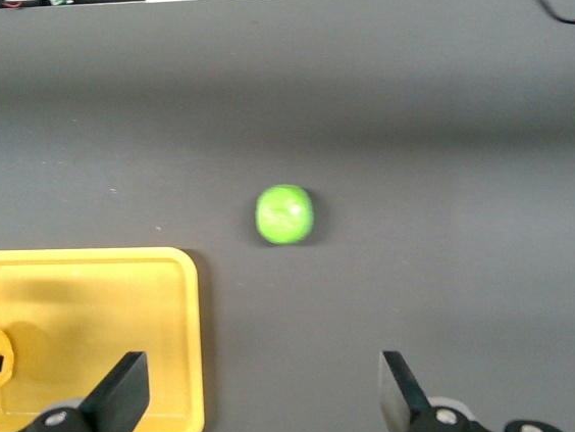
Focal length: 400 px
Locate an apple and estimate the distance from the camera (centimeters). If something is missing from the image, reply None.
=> (x=284, y=214), 44.9 centimetres
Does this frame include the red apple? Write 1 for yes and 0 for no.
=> 0
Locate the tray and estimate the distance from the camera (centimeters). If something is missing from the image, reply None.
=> (x=183, y=348), 53.2 centimetres
